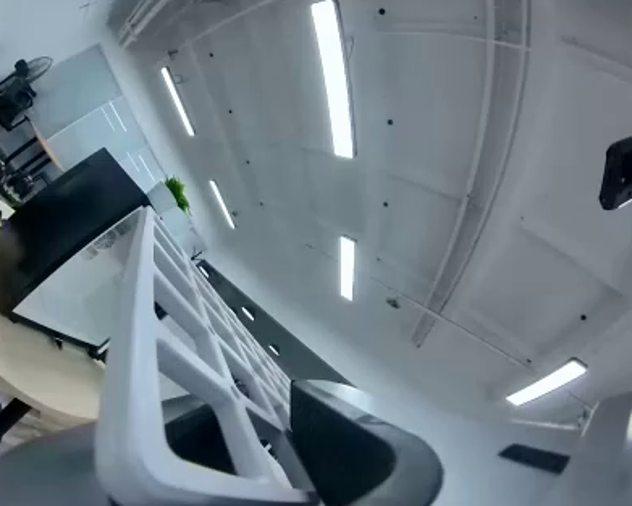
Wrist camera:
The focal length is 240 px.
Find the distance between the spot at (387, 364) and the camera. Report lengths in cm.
approximately 394.9 cm
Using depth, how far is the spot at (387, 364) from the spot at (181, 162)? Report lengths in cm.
approximately 570.7 cm
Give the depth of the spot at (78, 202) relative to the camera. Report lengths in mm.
approximately 440 mm
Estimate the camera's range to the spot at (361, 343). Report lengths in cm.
approximately 422.9 cm
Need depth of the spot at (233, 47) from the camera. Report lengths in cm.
approximately 281.0 cm
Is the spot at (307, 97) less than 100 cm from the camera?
no
